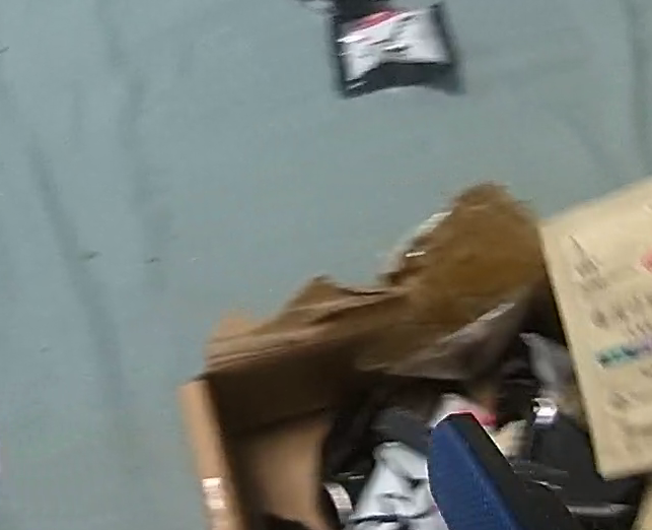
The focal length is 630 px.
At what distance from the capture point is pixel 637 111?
1.098 ft

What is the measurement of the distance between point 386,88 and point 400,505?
22.4cm

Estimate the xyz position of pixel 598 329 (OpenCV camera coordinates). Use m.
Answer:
(0.080, 0.019, 0.169)

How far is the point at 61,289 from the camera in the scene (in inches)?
10.49

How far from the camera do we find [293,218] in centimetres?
29.2

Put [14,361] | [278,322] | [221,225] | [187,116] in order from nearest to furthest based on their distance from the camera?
[278,322]
[14,361]
[221,225]
[187,116]

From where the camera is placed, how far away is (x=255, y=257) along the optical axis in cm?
28.1

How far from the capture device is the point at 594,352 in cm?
17.0

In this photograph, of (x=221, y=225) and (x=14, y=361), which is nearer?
(x=14, y=361)

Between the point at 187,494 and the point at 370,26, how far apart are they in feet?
0.847

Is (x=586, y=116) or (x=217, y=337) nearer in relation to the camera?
(x=217, y=337)

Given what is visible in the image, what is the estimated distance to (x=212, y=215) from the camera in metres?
0.290

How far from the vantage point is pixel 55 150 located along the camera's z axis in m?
0.302

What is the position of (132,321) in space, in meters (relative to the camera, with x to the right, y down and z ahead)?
(-0.084, 0.025, 0.262)

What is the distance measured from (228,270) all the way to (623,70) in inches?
10.71

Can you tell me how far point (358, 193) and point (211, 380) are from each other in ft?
0.471

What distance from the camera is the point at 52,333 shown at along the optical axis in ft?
0.841

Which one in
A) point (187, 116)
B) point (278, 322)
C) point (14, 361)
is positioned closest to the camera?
point (278, 322)

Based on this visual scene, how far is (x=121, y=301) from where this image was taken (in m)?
0.267

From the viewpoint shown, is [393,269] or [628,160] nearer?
[393,269]

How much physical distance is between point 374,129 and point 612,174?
13.3cm

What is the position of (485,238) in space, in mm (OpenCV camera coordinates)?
(50, -8, 192)
